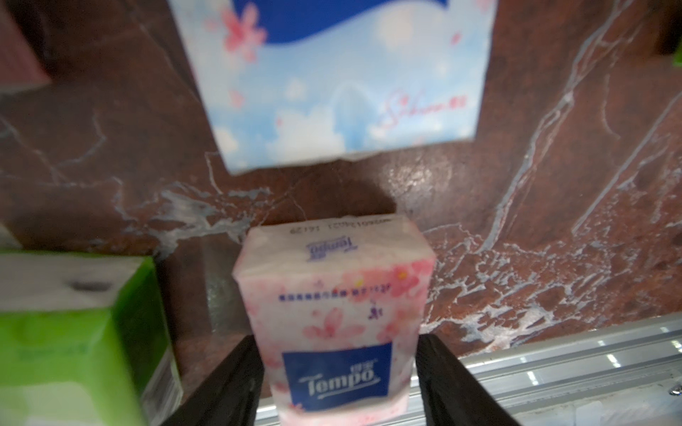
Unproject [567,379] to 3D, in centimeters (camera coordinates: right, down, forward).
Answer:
(15.3, 10.5, 15.9)

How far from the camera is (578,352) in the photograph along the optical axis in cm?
14.6

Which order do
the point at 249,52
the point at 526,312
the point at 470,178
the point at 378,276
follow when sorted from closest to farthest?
the point at 249,52 → the point at 378,276 → the point at 470,178 → the point at 526,312

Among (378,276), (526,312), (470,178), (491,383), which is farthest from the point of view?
(491,383)

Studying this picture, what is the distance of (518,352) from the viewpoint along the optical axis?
13.9cm

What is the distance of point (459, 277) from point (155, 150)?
120 millimetres

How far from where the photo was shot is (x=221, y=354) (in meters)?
0.108

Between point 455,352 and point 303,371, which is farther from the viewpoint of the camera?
point 455,352

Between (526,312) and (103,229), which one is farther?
(526,312)

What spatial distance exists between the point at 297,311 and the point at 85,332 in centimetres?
5.2

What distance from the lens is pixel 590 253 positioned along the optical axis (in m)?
0.109

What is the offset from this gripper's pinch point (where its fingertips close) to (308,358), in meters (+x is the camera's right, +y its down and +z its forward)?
(-0.009, -0.010, -0.025)

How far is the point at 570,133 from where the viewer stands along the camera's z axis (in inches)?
3.19

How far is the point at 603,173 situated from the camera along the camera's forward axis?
0.091m

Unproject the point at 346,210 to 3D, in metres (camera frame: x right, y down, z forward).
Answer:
(0.003, -0.001, 0.083)

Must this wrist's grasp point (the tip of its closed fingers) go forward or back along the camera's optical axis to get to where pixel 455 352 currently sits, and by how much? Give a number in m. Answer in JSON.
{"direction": "forward", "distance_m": 0.036}

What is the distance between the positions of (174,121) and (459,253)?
4.24 inches

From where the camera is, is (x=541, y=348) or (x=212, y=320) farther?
(x=541, y=348)

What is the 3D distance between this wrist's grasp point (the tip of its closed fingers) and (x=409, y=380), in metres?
0.028

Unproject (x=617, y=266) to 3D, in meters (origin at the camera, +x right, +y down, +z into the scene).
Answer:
(0.135, 0.025, 0.116)

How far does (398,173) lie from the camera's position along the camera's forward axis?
80 millimetres

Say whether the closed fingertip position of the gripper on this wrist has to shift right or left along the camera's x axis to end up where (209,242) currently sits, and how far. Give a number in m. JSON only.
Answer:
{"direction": "left", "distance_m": 0.045}

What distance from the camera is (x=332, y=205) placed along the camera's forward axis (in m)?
0.082

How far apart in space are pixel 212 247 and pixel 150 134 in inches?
1.46

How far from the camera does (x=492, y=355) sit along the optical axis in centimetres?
13.7
